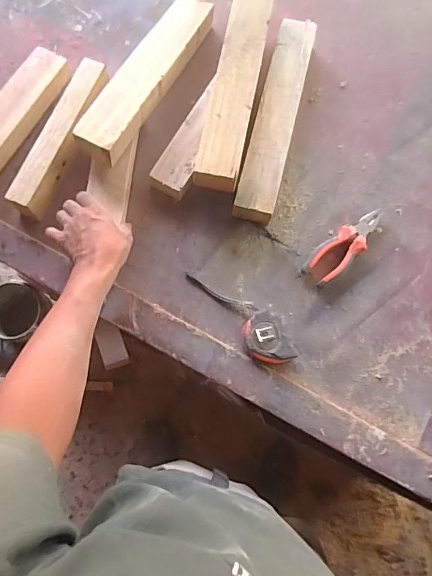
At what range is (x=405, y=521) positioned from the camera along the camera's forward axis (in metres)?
1.40

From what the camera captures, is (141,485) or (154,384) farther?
(154,384)

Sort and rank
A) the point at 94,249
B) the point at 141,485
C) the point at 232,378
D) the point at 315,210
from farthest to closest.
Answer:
the point at 315,210
the point at 232,378
the point at 94,249
the point at 141,485

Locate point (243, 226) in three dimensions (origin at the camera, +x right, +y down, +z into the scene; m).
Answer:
(0.045, -0.100, 0.728)

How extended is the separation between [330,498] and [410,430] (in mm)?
935

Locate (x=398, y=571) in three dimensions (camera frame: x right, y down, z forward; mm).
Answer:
(573, 889, 1400)

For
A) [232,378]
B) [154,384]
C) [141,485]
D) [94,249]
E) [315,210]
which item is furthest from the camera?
[154,384]

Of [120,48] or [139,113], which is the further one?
[120,48]

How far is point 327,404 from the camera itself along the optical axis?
641 millimetres

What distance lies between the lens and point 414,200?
2.447ft

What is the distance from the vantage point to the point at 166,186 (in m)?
0.70

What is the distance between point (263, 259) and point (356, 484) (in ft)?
3.39

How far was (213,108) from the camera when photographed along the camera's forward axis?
2.256 feet

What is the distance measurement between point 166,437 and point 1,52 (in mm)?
1132

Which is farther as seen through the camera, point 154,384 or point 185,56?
point 154,384

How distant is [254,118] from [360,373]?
17.23 inches

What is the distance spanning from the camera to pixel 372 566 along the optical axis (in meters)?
1.39

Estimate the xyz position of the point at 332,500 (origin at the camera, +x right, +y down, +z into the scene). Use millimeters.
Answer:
(377, 688, 1443)

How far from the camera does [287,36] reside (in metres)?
0.78

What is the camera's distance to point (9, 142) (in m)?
0.70

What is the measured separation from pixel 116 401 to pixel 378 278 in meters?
1.02

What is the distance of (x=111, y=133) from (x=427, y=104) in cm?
56.6

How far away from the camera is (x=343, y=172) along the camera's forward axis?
2.467 feet
